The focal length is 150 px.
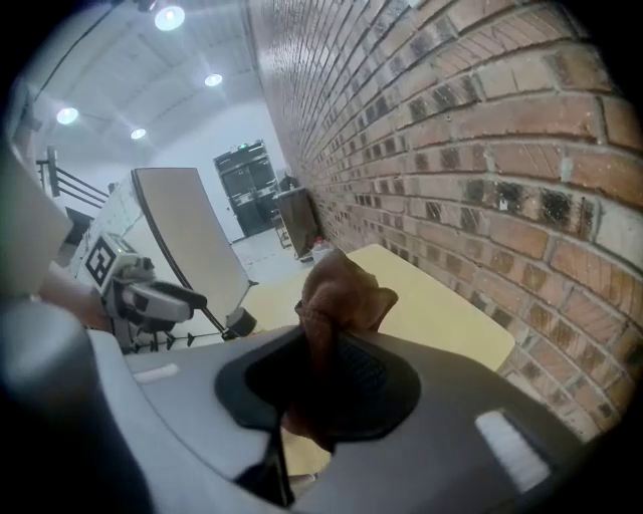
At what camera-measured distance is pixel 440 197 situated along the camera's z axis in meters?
0.288

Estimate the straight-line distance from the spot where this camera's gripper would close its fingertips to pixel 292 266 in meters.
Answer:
2.394

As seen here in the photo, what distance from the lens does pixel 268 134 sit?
164.73 inches

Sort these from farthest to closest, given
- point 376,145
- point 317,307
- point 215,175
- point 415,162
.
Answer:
point 215,175 → point 376,145 → point 415,162 → point 317,307

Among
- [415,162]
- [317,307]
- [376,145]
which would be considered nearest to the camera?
[317,307]

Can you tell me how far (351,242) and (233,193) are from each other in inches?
206.28

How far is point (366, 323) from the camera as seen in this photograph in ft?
0.344

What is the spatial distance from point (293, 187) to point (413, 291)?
9.628ft

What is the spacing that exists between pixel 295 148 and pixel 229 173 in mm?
3980

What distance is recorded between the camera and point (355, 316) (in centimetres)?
9.9

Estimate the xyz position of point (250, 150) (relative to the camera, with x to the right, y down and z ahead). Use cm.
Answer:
(-240.3, -339.0, 427.3)

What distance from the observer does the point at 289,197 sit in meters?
1.849

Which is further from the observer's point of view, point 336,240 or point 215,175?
point 215,175

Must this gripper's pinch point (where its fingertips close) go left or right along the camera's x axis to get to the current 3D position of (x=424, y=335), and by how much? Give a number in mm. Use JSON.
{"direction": "right", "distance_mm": 224}

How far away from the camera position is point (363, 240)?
0.862m

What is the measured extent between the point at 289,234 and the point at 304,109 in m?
1.459

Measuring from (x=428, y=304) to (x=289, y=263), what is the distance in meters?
2.404

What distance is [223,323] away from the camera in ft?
4.643

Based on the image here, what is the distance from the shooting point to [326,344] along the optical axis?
0.300 feet

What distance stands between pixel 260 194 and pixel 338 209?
4770 millimetres

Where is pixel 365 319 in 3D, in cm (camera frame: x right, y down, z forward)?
(3.1, 5.1, 10.4)

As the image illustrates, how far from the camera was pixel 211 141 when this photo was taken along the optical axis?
3722 millimetres

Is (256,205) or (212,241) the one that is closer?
(212,241)

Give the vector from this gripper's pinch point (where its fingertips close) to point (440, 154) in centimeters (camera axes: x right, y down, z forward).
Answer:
(25.4, -25.7, 13.2)

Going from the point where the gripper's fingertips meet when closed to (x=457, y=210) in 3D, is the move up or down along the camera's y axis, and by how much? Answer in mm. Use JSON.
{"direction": "up", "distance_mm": 140}

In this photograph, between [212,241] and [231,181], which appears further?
[231,181]

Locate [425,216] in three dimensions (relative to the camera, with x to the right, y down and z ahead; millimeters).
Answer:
(276, -93, 357)
